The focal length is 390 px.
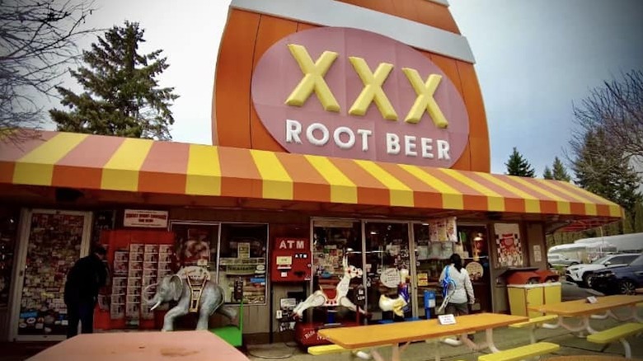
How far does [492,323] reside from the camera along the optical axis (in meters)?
4.55

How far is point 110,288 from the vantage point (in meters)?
5.86

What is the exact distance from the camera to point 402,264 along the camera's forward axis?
25.4ft

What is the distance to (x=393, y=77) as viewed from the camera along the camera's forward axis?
26.8 feet

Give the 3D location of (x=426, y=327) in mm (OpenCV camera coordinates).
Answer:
(1163, 1629, 4301)

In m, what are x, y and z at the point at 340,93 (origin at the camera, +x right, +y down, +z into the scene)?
(0.38, -1.69, 7.55)

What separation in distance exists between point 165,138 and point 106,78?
4201 millimetres

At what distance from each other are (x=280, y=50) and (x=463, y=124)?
435 centimetres

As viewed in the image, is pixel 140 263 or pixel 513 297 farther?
pixel 513 297

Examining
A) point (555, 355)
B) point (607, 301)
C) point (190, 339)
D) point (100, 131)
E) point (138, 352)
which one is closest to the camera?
point (138, 352)

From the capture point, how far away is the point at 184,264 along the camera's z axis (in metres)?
6.32

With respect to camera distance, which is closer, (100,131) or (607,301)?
(607,301)

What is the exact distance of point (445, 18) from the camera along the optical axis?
9.47 m

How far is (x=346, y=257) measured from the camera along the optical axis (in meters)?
7.25

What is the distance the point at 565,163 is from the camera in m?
8.46

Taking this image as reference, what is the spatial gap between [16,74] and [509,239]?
9.22m

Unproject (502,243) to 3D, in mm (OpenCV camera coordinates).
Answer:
(4108, 1432, 8820)

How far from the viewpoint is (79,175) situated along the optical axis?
4.45m

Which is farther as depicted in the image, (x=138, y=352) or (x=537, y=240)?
(x=537, y=240)

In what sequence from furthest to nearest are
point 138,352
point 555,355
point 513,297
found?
point 513,297 → point 555,355 → point 138,352

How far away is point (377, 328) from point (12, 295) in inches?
217

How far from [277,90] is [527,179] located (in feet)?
18.4

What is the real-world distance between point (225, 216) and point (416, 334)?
3862mm
